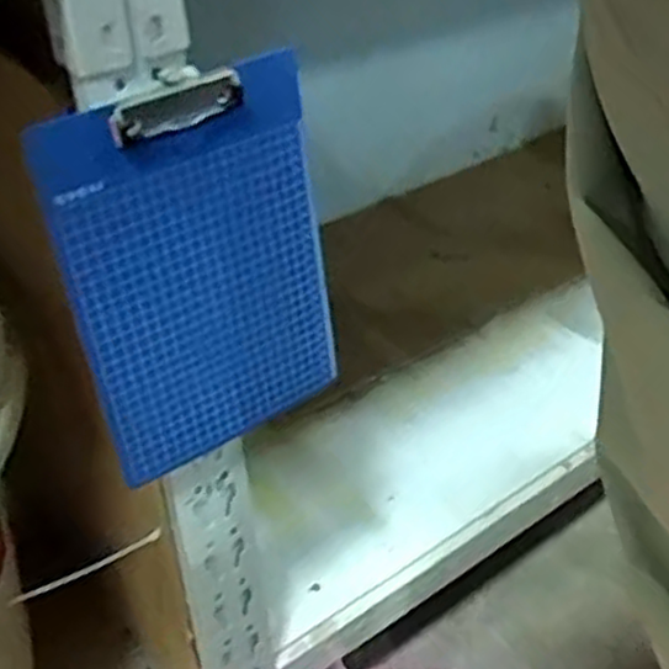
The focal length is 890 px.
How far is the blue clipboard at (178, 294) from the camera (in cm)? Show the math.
Edge pixels: (109, 105), (214, 450)
Physical size ≈ 27.1 cm
Apparent size = √((214 - 109)² + (450 - 105)²) = 361 px
Depth = focal length · physical size / apparent size = 890 · 27.1 / 361 = 66.8 cm
